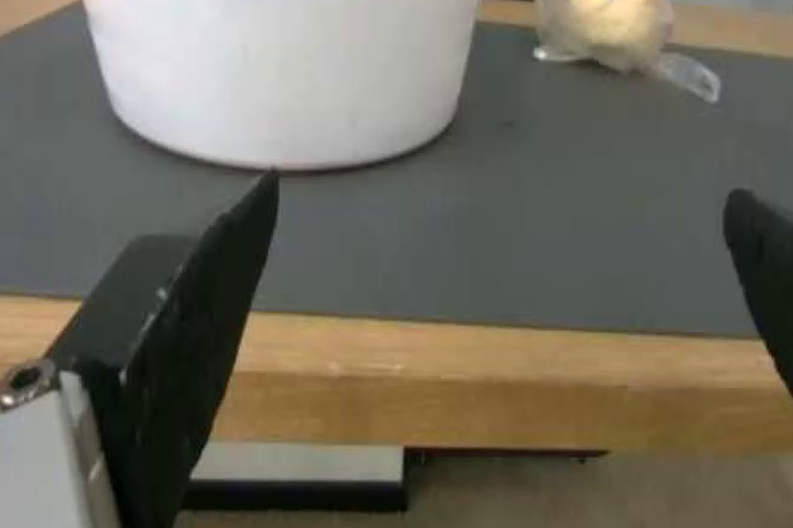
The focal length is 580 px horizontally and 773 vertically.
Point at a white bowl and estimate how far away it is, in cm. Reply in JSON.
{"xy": [274, 13], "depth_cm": 23.7}
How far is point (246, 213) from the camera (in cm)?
11.4
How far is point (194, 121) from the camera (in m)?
0.26
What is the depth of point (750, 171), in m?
0.35
